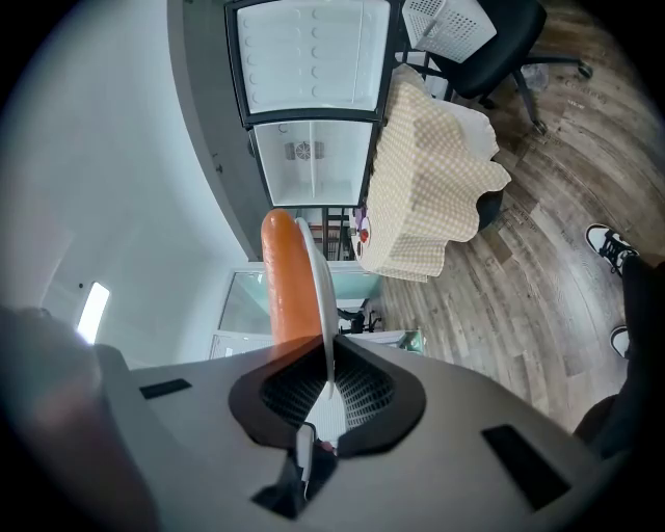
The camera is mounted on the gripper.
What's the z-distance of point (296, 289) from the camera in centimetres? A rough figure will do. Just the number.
11
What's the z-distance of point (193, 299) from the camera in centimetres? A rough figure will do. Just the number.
170
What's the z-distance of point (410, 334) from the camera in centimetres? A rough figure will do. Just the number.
141
